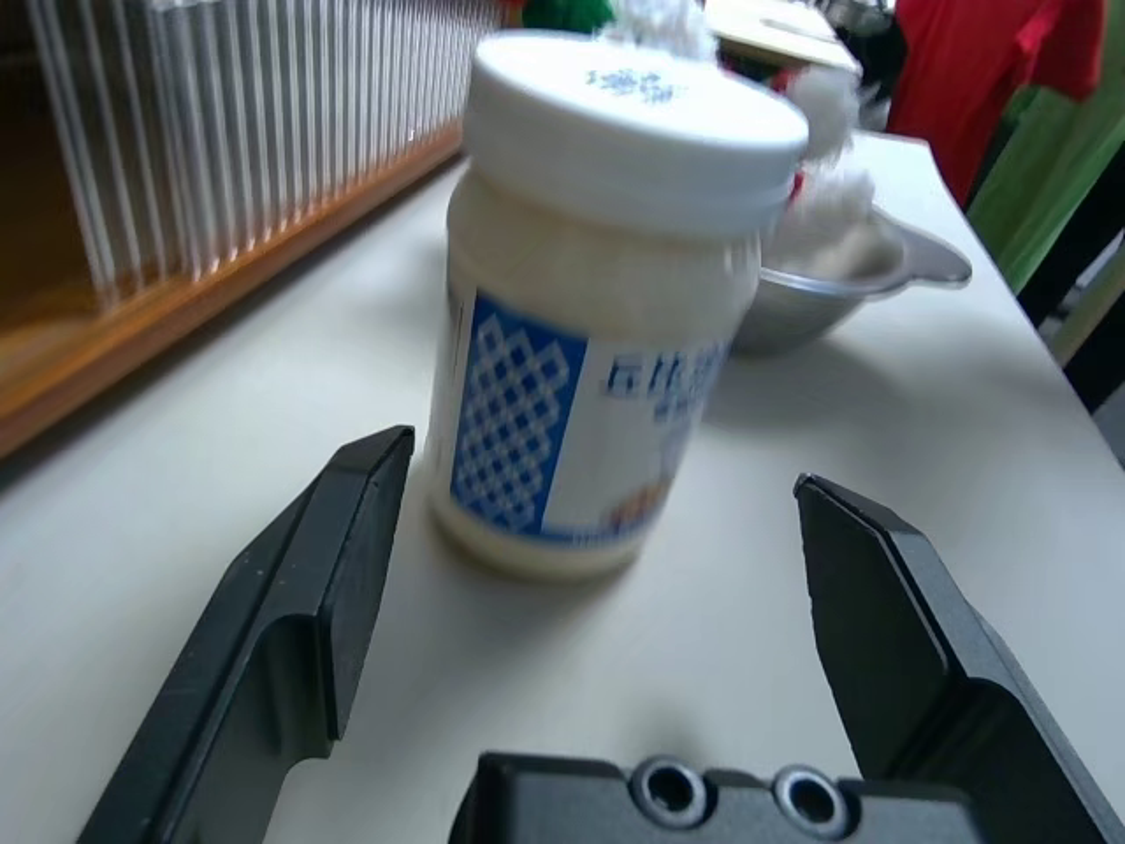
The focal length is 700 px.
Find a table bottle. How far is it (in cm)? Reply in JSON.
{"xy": [605, 317], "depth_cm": 11.7}
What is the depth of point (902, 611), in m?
0.081
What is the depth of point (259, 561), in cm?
7.4
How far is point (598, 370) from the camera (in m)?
0.123
